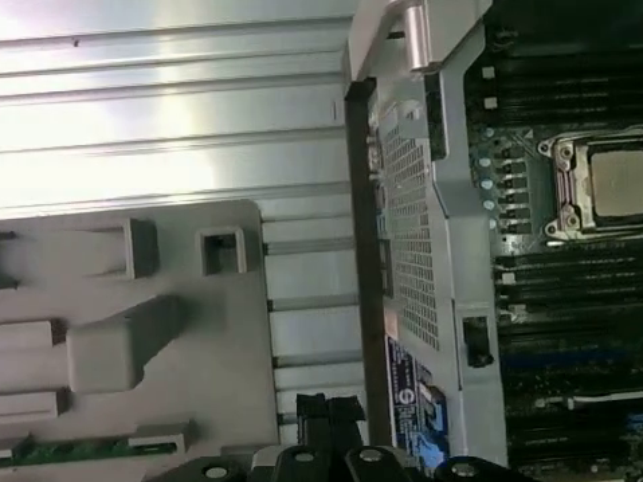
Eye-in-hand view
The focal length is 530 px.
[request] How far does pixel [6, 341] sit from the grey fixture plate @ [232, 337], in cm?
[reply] 14.9 centimeters.
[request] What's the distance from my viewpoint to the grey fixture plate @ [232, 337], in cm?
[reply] 36.2 centimeters.
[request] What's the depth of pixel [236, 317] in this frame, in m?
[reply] 0.362 meters.
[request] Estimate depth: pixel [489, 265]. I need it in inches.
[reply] 8.2 inches.
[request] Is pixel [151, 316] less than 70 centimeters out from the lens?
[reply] Yes.
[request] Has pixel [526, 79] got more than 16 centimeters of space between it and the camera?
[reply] Yes.
